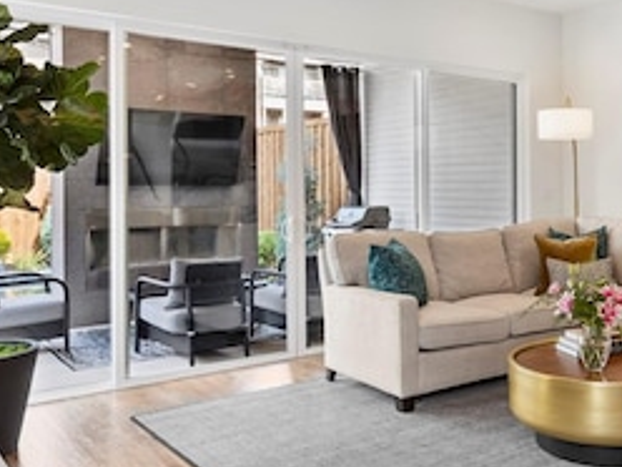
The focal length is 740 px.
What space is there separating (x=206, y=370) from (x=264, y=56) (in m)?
2.19

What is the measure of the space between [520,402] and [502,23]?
4131 mm

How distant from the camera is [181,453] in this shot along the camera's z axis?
3.72 metres

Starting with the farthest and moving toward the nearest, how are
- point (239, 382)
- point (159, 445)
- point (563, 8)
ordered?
point (563, 8) > point (239, 382) > point (159, 445)

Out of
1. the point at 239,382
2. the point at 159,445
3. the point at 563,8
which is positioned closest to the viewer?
the point at 159,445

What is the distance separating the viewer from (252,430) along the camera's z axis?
12.9 ft

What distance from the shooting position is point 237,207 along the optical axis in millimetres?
5432

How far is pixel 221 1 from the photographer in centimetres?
513

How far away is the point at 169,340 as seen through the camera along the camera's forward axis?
17.4 ft

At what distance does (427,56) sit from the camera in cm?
597

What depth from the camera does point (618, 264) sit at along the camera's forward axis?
16.3 feet

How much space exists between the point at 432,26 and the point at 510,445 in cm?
373

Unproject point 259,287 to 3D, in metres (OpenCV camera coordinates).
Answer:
(-0.31, 0.37, 5.55)

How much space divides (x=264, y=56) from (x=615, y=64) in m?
3.04

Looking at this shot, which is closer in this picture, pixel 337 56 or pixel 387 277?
pixel 387 277

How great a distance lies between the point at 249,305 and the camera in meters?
5.50

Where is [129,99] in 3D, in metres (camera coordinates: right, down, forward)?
(-1.08, -0.86, 5.03)

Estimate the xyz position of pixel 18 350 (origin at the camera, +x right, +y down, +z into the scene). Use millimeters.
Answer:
(-1190, 484, 3647)

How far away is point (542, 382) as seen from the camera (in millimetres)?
3096

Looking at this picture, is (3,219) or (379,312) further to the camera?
(3,219)

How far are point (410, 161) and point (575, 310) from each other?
10.4 ft

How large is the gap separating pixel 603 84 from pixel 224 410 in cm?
424

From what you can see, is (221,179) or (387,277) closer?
(387,277)
